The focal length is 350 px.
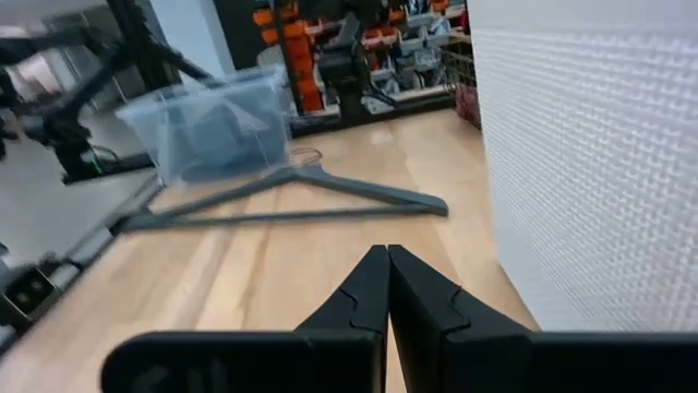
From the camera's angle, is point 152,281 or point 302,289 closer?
point 302,289

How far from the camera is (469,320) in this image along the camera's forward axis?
0.061 metres

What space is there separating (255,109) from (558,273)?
479 mm

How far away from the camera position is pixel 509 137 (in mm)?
206

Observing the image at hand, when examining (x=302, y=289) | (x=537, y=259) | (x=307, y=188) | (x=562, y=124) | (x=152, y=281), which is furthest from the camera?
(x=307, y=188)

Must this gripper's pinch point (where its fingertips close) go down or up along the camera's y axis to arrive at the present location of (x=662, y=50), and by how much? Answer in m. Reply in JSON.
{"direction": "up", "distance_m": 0.058}

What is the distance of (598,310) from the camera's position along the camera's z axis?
0.157 m

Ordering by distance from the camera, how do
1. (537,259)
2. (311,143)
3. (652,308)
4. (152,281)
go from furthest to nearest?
(311,143) → (152,281) → (537,259) → (652,308)

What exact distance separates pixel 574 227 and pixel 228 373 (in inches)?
6.63

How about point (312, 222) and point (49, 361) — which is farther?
point (312, 222)

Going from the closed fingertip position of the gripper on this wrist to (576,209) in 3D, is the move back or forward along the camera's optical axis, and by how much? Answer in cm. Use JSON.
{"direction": "forward", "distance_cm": 4.4}

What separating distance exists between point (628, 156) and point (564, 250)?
0.238 feet

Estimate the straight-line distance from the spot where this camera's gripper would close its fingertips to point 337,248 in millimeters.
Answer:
240

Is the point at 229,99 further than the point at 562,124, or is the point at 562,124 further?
the point at 229,99

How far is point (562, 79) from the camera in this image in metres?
0.140

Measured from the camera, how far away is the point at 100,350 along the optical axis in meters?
0.284

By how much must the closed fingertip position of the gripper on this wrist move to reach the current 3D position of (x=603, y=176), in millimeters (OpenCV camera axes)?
(83, -27, 21)

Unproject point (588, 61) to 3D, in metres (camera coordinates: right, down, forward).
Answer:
(0.083, -0.048, 0.122)

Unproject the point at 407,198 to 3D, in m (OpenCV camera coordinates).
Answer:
(0.064, -0.001, 0.394)

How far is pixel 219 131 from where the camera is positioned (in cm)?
55.7

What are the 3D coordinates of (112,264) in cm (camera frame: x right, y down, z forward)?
(-26.8, 7.4, 39.8)

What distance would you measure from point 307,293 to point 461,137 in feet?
1.190

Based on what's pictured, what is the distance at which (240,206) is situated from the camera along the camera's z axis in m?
0.474

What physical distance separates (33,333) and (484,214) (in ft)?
1.430

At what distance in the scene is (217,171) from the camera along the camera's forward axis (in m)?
0.589

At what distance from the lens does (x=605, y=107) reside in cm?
12.0

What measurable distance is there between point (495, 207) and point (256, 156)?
0.423m
